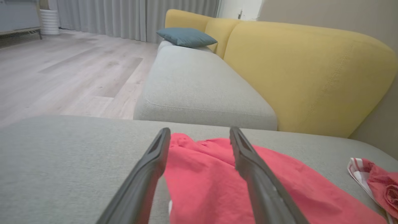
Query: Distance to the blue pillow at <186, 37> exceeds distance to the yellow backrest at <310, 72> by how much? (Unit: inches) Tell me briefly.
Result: 35.6 inches, approximately.
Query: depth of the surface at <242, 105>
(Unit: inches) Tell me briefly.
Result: 22.8 inches from the camera.
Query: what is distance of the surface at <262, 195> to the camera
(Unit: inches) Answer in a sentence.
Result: Its depth is about 2.4 inches.
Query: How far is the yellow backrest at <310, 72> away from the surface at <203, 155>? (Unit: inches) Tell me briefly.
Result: Roughly 22.6 inches in a straight line.
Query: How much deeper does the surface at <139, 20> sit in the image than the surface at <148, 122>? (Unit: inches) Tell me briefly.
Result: Roughly 102.3 inches.
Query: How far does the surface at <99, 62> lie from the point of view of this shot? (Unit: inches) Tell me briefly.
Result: Roughly 65.2 inches from the viewpoint.
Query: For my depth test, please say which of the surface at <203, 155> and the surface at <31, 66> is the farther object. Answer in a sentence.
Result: The surface at <31, 66> is further.
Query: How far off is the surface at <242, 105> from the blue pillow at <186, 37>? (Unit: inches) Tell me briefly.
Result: Best guess: 45.6 inches.
